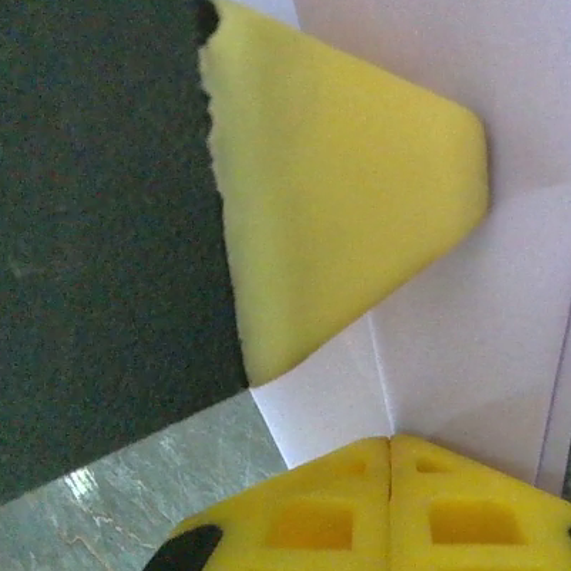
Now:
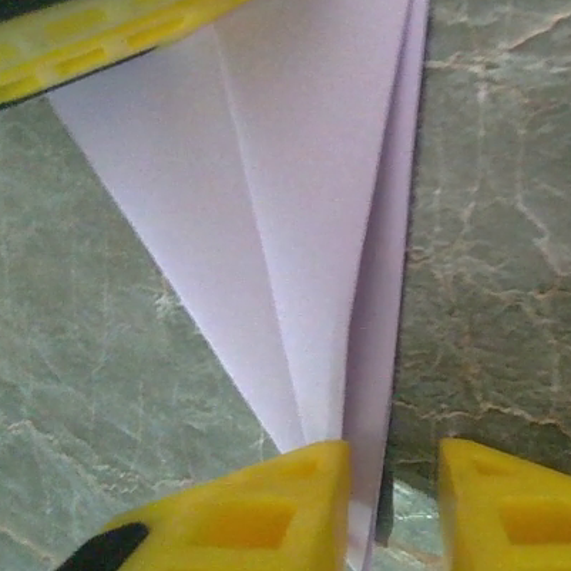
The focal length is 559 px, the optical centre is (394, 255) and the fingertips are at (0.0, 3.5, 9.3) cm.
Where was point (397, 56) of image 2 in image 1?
[555, 338]
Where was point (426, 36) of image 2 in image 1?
out of view
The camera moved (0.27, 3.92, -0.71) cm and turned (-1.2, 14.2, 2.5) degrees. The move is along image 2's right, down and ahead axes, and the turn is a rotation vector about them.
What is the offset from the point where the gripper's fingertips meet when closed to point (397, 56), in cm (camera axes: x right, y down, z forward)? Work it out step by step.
Match in image 1: (555, 338)
Lens distortion: small
Without the rotation = (555, 338) rotated by (1.2, -14.2, -2.5) degrees = (415, 319)
Parallax in y = 319 - 56 = 263 px
Pixels from centre = 319 - 255 = 64 px
Depth = (focal length * move down - pixels from centre * move ahead) / parallax = (559 * 3.92 - 64 * (-0.71)) / 263 = (2191.28 - (-45.44)) / 263 = 2236.72 / 263 = 8.5 cm
Right of the camera = (x - centre x) * depth / focal length = (397 - 394) * 8.5 / 559 = 0.0 cm
Down from the camera = (y - centre y) * depth / focal length = (56 - 255) * 8.5 / 559 = -3.0 cm
Offset = (right, down, depth) - fingertips = (0.0, -3.0, 8.5) - (0.0, 3.5, 9.3) = (0.0, -6.5, -0.8) cm
Would closing now pinch that exact spot? no
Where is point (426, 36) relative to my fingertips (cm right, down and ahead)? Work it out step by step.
Match in image 1: out of view, so can't triangulate
Depth ~ 8.3 cm
Right of the camera = (x - centre x) * depth / focal length = (426 - 394) * 8.3 / 559 = 0.5 cm
Down from the camera = (y - centre y) * depth / focal length = (36 - 255) * 8.3 / 559 = -3.3 cm
Offset = (right, down, depth) - fingertips = (0.5, -3.3, 8.3) - (0.0, 3.5, 9.3) = (0.5, -6.8, -1.0) cm
Would closing now pinch that exact spot? no
